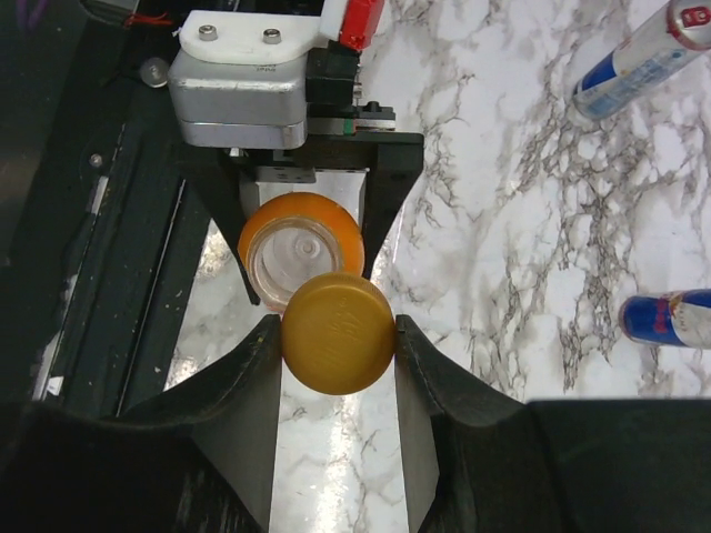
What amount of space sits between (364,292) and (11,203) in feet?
1.34

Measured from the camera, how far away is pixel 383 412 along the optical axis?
0.41 meters

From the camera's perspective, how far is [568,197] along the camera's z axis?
1.503 ft

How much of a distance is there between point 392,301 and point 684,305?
25.3 centimetres

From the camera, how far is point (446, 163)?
44.6cm

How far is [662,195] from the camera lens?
472 mm

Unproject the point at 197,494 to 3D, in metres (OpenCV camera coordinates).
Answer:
(-0.023, 0.033, 0.062)

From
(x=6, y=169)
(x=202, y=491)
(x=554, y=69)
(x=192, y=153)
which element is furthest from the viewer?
(x=554, y=69)

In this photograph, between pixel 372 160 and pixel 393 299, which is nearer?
pixel 372 160

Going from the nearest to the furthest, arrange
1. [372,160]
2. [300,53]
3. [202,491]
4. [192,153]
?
[202,491], [300,53], [192,153], [372,160]

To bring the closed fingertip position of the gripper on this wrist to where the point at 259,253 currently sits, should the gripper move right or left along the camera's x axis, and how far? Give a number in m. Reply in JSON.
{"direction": "left", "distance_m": 0.037}

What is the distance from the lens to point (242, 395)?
0.278 feet

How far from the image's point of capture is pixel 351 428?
0.41 m

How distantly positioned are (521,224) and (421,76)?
0.19 meters

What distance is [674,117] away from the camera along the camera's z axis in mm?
485

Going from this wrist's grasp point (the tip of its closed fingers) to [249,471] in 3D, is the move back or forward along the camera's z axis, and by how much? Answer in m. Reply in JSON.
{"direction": "back", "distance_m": 0.060}

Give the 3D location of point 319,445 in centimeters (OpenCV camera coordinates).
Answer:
(-3.6, 16.3, 40.0)

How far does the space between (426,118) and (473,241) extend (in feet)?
0.45

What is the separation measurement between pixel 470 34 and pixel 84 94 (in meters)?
0.39

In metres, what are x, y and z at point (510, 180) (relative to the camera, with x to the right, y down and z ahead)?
(0.158, -0.092, 0.453)

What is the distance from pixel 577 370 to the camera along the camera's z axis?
438 mm

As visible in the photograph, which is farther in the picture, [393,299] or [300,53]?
[393,299]

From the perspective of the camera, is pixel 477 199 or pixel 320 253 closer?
pixel 320 253

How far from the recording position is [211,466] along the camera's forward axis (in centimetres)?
6.6

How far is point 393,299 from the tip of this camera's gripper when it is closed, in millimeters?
278

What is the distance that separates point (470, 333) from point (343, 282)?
1.036ft

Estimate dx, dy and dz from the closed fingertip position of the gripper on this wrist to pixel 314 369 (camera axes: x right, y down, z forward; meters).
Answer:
(-0.008, 0.013, -0.007)
